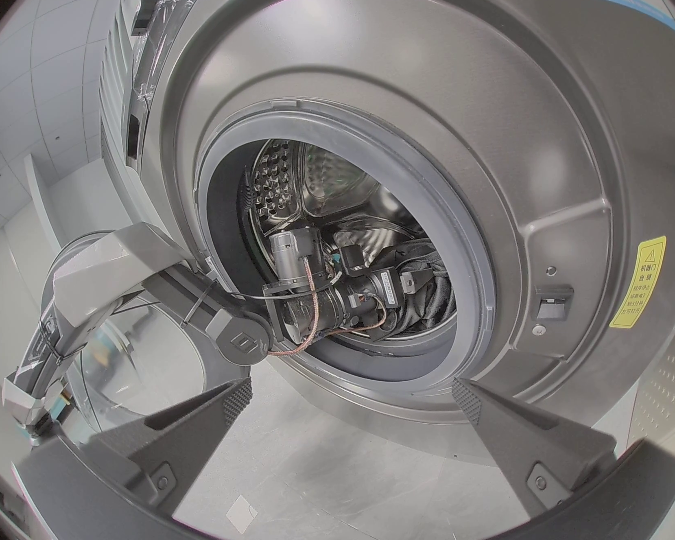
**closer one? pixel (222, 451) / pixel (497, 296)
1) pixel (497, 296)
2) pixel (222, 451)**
1

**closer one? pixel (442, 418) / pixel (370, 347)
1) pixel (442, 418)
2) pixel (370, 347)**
1

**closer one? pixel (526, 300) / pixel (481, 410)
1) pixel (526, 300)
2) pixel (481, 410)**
2

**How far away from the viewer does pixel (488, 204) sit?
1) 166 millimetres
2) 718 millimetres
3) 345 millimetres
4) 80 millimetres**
4

